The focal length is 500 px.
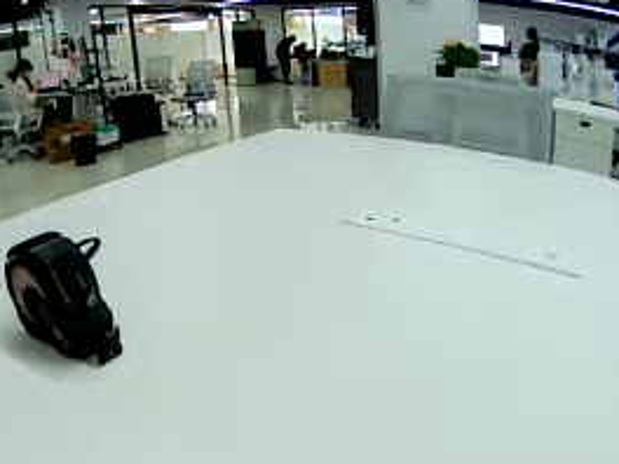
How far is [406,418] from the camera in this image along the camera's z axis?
0.286 m

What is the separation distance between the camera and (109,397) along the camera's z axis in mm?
287

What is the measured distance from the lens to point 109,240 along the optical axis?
55.2cm

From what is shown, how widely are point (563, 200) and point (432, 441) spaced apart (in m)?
0.627

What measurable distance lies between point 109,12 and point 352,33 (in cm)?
294.5

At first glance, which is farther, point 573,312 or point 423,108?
point 423,108

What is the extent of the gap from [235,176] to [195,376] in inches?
21.20

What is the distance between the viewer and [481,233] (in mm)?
591

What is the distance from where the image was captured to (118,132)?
4.507m

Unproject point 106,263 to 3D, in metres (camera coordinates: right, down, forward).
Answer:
(-0.212, 0.032, 0.488)

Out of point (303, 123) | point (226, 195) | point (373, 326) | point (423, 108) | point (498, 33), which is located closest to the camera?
point (373, 326)

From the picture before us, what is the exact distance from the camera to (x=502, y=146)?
1.104 metres

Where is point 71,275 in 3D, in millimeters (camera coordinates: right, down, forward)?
(-164, 29, 313)

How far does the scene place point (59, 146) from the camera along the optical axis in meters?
4.287

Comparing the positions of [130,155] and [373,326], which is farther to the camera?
[130,155]

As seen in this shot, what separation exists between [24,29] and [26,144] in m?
1.680

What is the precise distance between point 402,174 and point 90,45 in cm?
530.2

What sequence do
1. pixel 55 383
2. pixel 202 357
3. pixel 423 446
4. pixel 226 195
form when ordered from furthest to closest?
pixel 226 195
pixel 202 357
pixel 55 383
pixel 423 446

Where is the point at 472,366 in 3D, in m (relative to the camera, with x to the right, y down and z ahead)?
(0.123, 0.091, 0.338)

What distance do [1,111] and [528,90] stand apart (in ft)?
16.657

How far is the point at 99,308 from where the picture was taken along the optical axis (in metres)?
0.327

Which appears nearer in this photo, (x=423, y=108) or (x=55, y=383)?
(x=55, y=383)

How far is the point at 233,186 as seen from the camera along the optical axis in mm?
772
